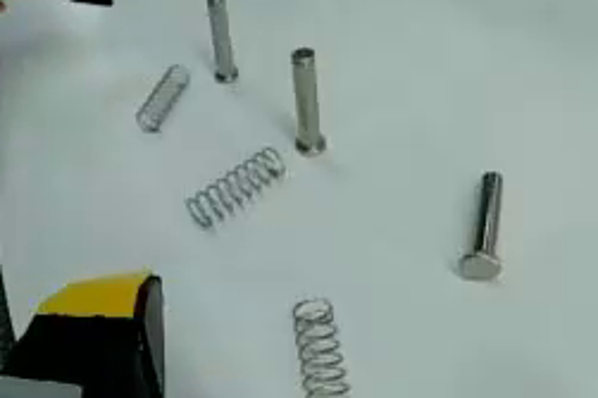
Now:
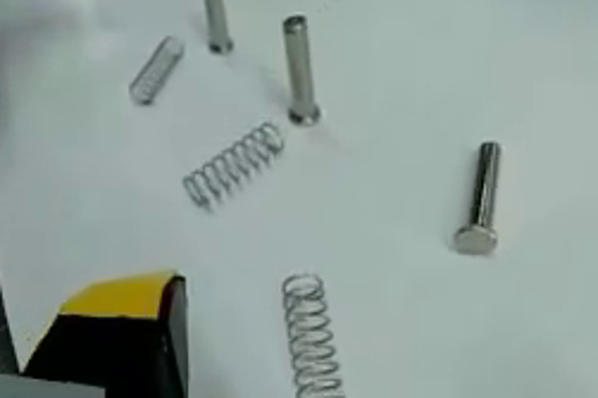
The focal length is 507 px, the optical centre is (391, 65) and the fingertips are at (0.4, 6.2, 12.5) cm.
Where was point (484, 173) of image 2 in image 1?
[487, 202]
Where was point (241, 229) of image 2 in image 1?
[247, 251]
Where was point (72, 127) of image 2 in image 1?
[78, 150]
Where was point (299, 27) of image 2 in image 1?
[307, 59]
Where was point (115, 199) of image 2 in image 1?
[121, 220]
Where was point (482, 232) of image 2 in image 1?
[486, 258]
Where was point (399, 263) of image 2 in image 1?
[405, 288]
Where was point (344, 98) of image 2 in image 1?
[349, 129]
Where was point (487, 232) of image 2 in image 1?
[491, 258]
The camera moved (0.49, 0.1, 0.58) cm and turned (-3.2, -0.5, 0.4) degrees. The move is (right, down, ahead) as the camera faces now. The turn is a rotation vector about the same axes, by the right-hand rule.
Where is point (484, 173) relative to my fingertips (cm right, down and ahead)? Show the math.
In image 1: (487, 202)
Lens distortion: small
Without the rotation = (487, 202) rotated by (3.2, 0.5, -0.4) degrees = (491, 172)
Shift in x = 491 - 484 = 7 px, too small to triangulate
Depth by eye: about 21.8 cm
Right of the camera: about 4.1 cm
Down from the camera: about 4.8 cm
Offset = (right, down, depth) - fingertips = (4.1, 4.8, 21.8) - (0.4, 6.2, 12.5) = (3.7, -1.4, 9.3) cm
Would closing now pinch that exact spot? no
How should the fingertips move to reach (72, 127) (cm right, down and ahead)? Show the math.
In image 1: (78, 150)
Lens distortion: too large to triangulate
Depth by eye: about 24.7 cm
Right of the camera: about -18.3 cm
Down from the camera: about 3.6 cm
Offset = (right, down, depth) - fingertips = (-18.3, 3.6, 24.7) - (0.4, 6.2, 12.5) = (-18.7, -2.6, 12.2) cm
Would closing now pinch that exact spot? no
